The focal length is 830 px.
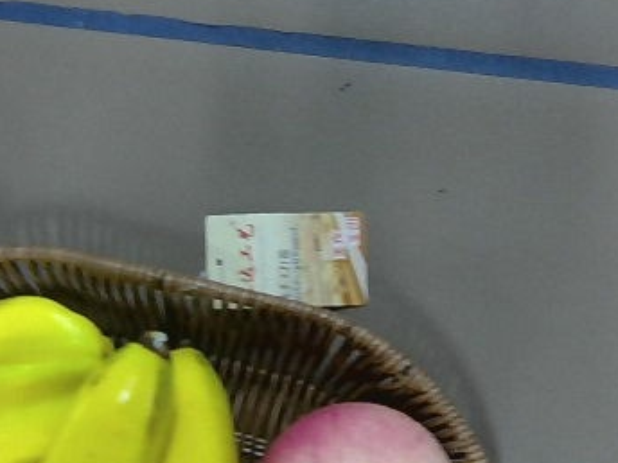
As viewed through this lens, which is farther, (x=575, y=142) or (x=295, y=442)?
(x=575, y=142)

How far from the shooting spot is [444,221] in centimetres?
37.5

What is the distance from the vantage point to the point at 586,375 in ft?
1.199

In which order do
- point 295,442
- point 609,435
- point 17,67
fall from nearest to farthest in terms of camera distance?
1. point 295,442
2. point 609,435
3. point 17,67

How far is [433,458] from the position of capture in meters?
0.308

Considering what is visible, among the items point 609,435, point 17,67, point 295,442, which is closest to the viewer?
point 295,442

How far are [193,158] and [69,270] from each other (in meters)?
0.079

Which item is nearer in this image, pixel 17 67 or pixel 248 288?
pixel 248 288

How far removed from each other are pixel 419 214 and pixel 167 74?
0.442 ft

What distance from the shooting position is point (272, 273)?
0.372 m

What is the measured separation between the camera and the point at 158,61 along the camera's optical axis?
0.392m

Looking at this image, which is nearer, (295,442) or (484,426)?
(295,442)

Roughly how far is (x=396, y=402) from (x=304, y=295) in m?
0.063

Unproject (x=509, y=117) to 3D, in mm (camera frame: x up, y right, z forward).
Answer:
(52, 90, 374)

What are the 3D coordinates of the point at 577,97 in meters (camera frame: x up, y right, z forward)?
(0.060, 0.121, 0.372)

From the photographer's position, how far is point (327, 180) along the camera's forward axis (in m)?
0.381

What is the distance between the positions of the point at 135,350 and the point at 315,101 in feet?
0.490

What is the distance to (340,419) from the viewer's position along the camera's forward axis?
311 millimetres

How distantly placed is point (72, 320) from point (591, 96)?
245 millimetres

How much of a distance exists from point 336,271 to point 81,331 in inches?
4.46

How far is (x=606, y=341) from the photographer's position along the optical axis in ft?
1.199

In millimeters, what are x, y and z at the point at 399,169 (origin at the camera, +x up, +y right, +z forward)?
(28, 41, 378)

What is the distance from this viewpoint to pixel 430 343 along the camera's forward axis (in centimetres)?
37.2
